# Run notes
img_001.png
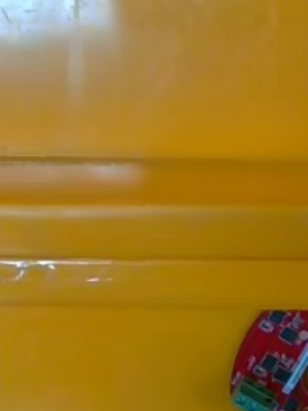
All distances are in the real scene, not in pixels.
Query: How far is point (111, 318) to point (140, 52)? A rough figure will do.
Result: 100 mm
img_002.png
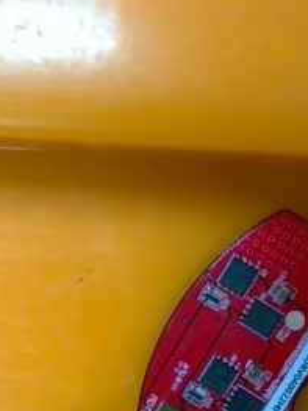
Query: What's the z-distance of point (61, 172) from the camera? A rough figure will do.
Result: 112 mm
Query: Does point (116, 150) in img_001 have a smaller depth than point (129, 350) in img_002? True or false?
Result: False
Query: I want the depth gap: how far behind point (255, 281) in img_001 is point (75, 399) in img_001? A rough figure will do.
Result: 80 mm
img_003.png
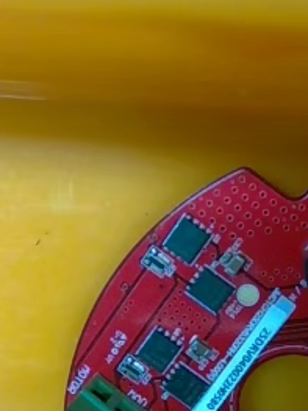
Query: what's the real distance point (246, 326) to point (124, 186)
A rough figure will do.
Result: 30 mm
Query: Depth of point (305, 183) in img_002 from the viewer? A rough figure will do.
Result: 109 mm
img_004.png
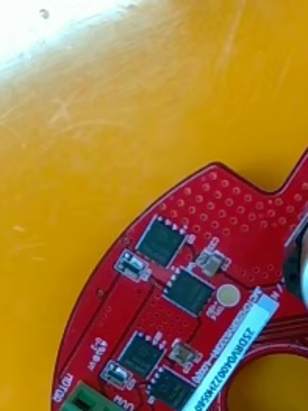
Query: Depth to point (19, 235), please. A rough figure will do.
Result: 108 mm
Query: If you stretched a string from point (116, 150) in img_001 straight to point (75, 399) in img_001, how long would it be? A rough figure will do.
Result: 103 mm
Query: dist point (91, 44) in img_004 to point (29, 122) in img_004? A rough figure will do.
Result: 16 mm
